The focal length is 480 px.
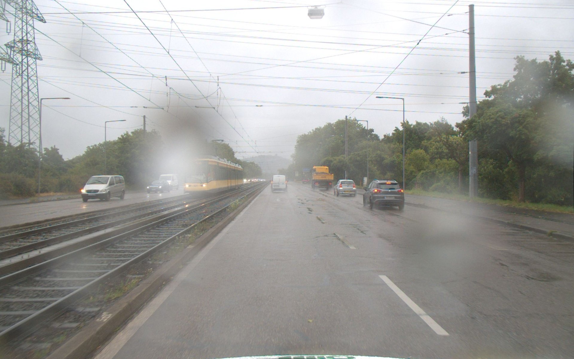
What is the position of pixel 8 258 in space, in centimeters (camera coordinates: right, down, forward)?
(-585, 162, 997)

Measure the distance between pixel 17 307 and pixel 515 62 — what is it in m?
32.1

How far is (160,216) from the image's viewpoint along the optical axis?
757 inches

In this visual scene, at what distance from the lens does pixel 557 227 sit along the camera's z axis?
14059 mm

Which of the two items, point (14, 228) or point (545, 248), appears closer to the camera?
point (545, 248)

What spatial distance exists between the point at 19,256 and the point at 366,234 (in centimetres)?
844

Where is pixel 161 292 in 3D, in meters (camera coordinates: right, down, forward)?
(-1.75, 1.49, 6.50)

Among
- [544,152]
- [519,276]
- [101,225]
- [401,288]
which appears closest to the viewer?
[401,288]

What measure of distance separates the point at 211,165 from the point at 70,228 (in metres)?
24.3

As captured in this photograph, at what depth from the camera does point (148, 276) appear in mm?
7700

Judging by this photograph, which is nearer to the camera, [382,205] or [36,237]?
[36,237]

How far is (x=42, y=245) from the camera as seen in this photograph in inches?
456

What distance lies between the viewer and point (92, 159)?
200 feet

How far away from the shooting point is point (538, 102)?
30.5 metres

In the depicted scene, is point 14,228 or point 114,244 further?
point 14,228

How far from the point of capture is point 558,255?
382 inches

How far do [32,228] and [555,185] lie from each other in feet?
88.4

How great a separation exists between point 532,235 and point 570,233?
0.92 m

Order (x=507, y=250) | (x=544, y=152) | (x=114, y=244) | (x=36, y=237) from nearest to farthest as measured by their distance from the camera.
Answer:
(x=507, y=250), (x=114, y=244), (x=36, y=237), (x=544, y=152)

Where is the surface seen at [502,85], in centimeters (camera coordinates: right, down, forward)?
(1483, -611, 3393)

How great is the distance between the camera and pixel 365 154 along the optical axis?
217ft

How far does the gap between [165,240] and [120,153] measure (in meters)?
64.0

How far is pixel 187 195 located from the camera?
42627 millimetres
